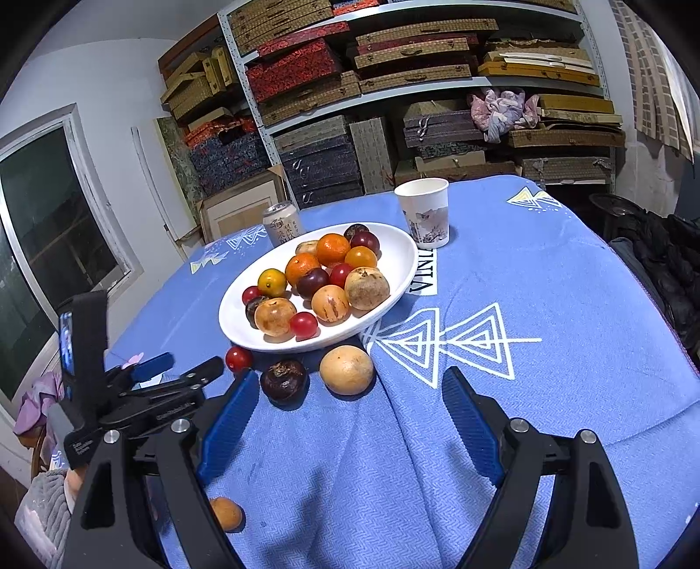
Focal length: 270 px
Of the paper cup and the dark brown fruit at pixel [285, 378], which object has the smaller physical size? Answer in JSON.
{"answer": "dark brown fruit"}
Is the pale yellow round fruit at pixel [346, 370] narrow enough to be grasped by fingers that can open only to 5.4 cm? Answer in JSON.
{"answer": true}
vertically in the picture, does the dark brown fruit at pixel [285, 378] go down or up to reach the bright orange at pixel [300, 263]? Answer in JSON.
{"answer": "up"}
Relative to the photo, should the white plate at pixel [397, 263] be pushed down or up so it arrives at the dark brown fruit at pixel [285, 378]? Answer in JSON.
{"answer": "down"}
